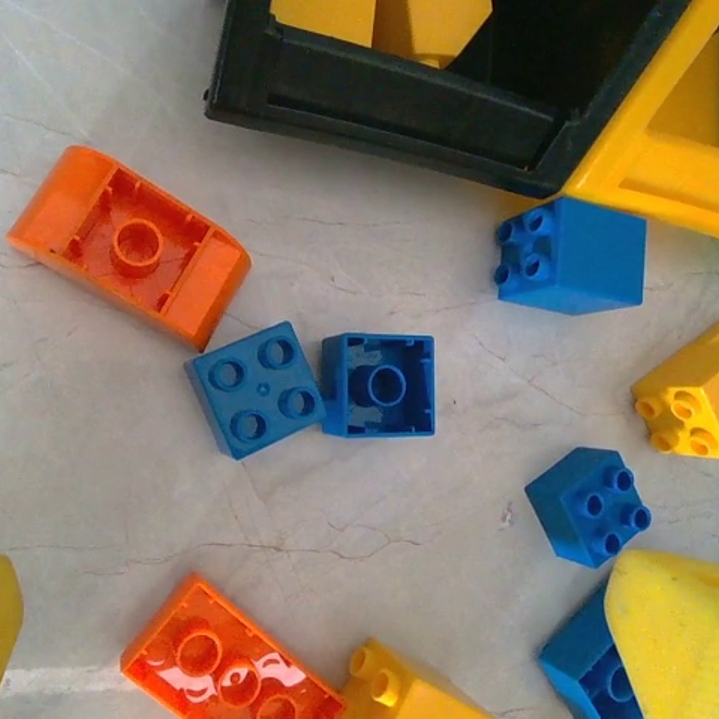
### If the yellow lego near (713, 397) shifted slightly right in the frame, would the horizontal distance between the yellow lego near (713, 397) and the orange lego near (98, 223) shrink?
no

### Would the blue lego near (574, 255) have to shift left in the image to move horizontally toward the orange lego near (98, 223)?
yes

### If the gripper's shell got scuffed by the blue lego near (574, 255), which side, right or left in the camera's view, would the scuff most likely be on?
right

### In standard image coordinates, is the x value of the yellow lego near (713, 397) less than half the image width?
no

